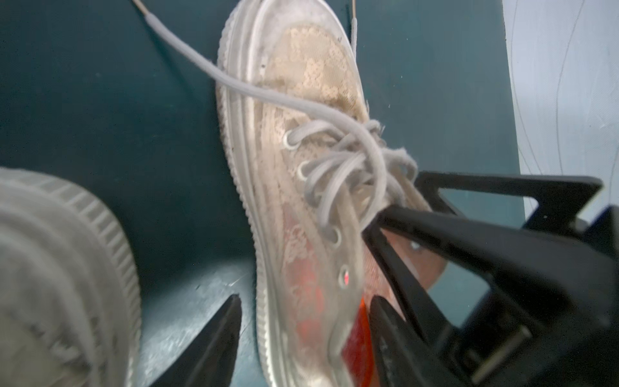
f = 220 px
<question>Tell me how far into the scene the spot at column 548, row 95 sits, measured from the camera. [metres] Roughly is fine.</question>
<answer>0.39</answer>
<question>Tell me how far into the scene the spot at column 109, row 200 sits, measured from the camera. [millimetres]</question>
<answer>108</answer>
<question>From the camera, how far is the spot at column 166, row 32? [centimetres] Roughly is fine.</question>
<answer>12</answer>
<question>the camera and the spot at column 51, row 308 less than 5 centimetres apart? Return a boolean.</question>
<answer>False</answer>
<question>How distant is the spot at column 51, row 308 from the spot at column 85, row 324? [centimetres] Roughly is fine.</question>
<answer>1</answer>
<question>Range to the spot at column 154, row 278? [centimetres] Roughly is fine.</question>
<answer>12</answer>
